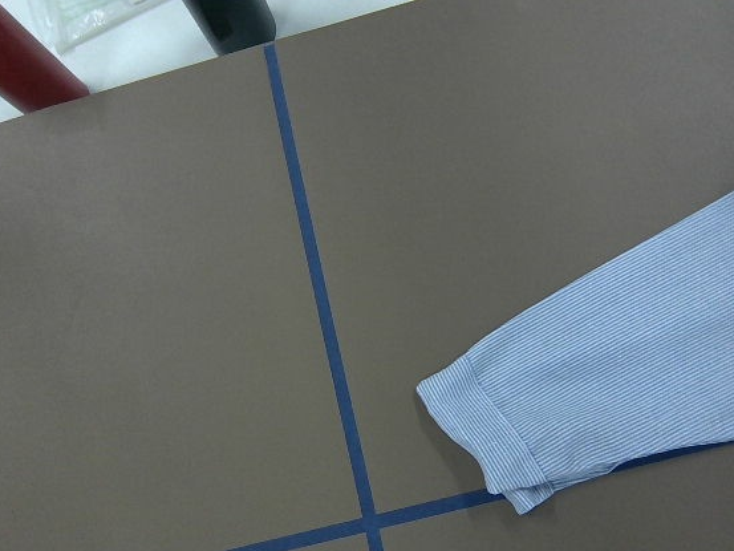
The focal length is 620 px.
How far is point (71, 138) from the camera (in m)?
0.528
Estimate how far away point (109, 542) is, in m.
0.456
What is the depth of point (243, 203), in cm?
49.9
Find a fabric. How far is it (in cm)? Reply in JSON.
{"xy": [681, 344], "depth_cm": 43.9}
